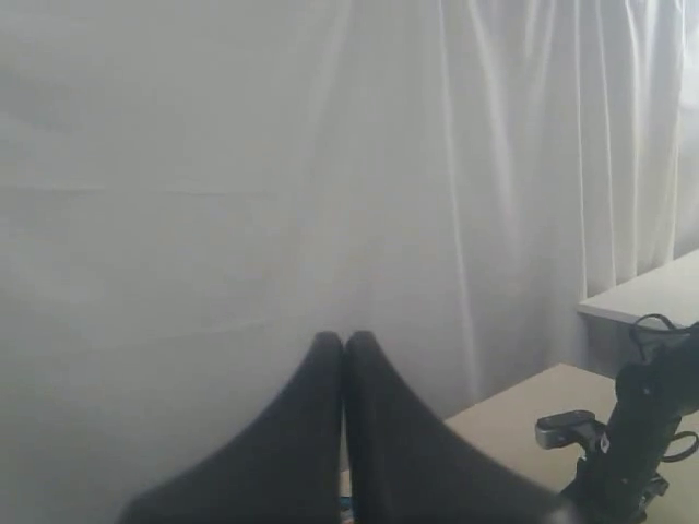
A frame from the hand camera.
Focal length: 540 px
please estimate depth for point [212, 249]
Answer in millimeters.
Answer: 967mm.
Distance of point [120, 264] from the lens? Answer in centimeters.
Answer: 88.2cm.
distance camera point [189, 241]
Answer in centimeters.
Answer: 94.2cm.
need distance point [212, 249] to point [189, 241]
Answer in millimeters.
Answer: 44mm.
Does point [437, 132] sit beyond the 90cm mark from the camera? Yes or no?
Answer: Yes.
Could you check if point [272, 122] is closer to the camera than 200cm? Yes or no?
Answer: Yes.
